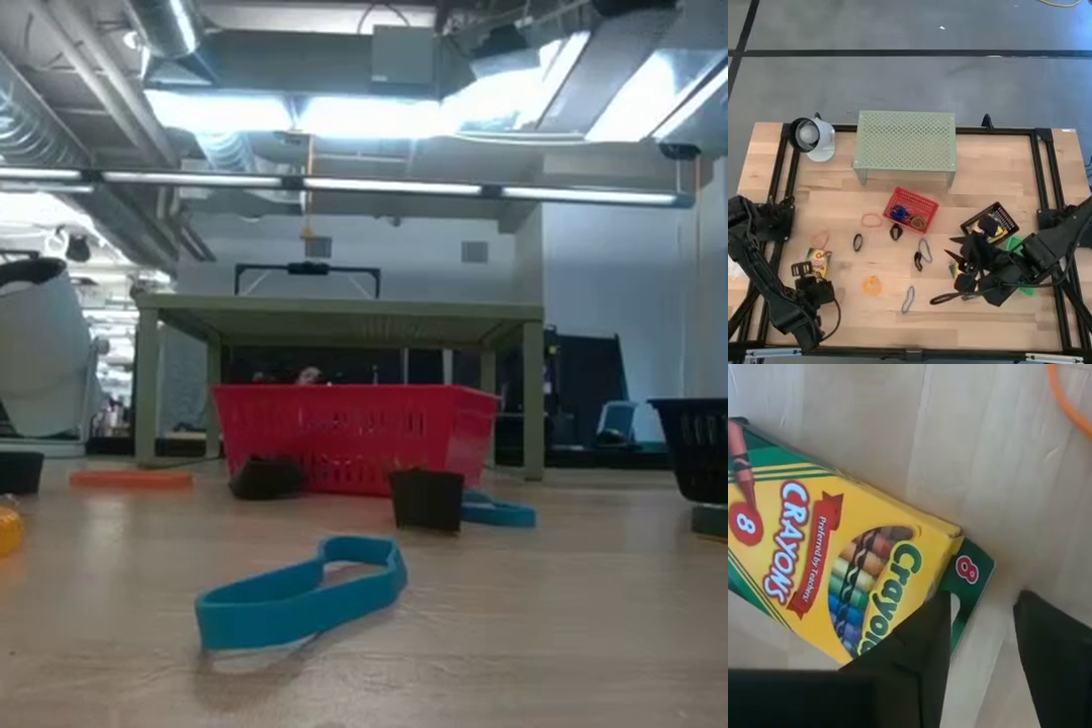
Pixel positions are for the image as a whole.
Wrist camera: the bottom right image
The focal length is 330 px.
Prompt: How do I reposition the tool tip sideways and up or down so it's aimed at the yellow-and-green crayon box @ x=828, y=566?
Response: left by 5.1 centimetres, up by 1.3 centimetres

